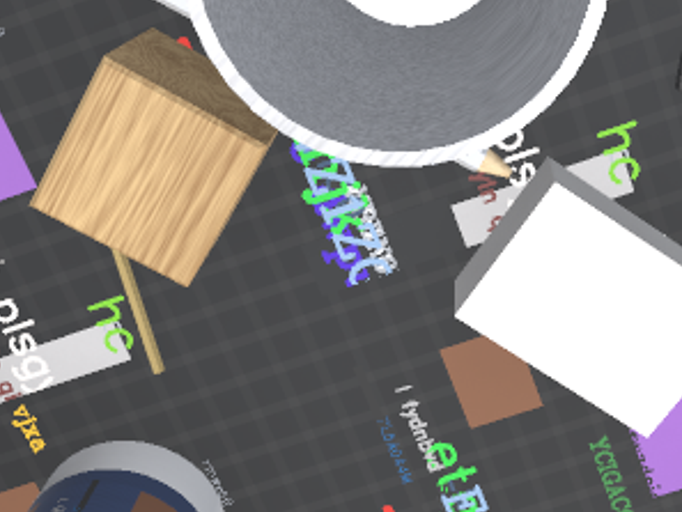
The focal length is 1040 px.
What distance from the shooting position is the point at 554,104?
10.75 inches

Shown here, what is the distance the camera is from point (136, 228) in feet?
0.831

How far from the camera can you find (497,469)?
31.7 cm

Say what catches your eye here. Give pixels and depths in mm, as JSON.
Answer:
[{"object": "block", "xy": [155, 157], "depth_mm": 246}]

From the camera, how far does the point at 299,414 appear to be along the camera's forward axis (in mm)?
316

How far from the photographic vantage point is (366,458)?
0.319 metres

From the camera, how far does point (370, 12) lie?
0.870 ft

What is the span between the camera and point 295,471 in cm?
32.4

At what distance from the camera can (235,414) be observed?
1.044ft
